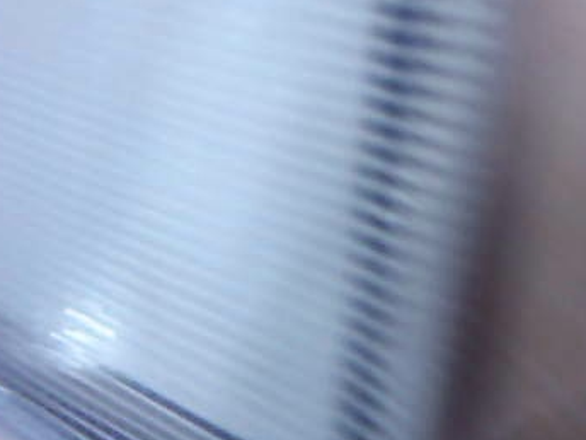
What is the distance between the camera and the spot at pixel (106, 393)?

0.143 meters

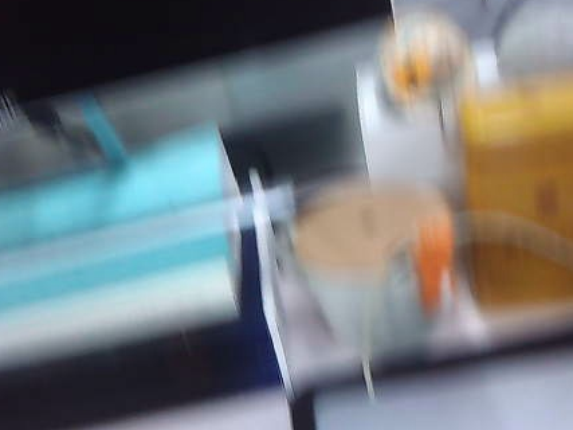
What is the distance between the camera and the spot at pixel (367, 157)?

0.451 meters

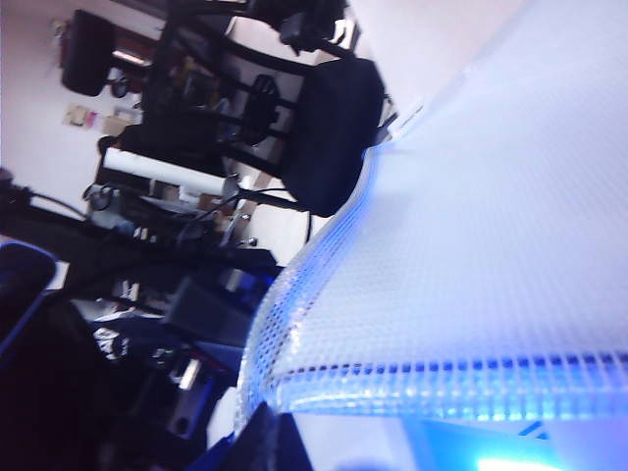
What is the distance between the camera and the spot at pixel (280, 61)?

1.661 meters

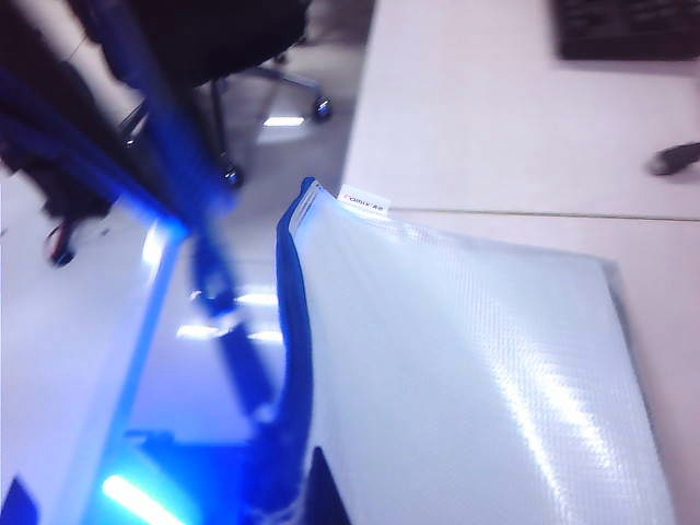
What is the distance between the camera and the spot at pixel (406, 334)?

0.338 meters

